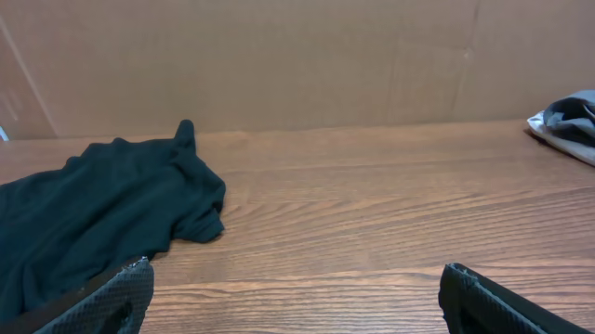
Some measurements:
Relative to the gripper, is the black garment at (94, 213) on the left? Format: JSON
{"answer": true}
What's the along-axis gap between the gripper tips and the black garment at (94, 213) (centimeters)? Format: JSON
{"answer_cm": 20.6}
